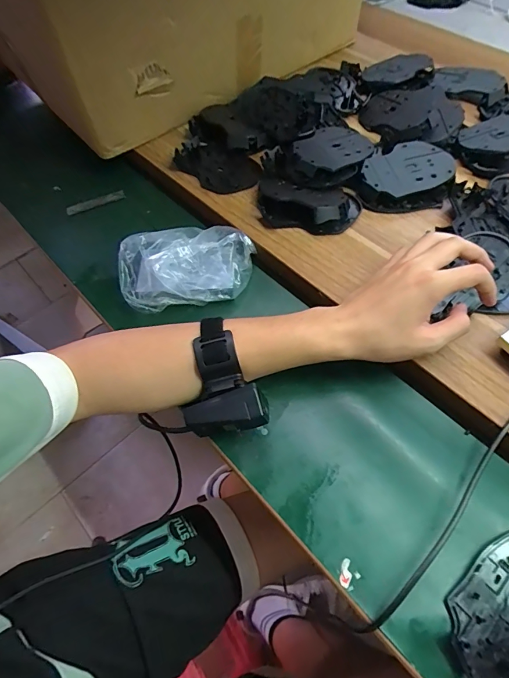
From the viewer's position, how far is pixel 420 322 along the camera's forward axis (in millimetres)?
315

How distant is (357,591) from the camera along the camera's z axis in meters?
0.286

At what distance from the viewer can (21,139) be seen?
21.17 inches

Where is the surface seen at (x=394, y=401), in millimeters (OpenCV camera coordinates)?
(134, 60, 359)

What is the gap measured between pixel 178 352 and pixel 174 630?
321mm

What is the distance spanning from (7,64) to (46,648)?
2.145 feet

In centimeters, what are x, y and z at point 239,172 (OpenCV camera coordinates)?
(-1.9, -21.4, 47.9)

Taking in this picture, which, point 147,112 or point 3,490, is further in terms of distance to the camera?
point 3,490

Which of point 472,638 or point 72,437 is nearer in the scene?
point 472,638

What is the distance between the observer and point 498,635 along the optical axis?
267mm

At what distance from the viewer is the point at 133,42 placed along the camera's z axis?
365 millimetres

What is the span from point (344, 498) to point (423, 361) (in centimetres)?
14.2

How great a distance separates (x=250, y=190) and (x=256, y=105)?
5.57 inches

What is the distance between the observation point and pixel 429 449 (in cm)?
33.6

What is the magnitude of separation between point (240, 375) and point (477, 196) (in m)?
0.356

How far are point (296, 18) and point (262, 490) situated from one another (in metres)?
0.659

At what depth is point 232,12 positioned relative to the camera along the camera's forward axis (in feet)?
1.601

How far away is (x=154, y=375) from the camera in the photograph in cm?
32.5

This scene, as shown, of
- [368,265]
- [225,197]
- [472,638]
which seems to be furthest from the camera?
[225,197]

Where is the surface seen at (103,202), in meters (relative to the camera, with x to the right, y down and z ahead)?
(-0.200, -0.181, 0.498)

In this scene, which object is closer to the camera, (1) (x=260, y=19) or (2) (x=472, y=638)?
(2) (x=472, y=638)

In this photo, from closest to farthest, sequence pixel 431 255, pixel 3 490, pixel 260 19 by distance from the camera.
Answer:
pixel 431 255
pixel 260 19
pixel 3 490

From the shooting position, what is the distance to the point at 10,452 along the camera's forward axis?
27.4cm
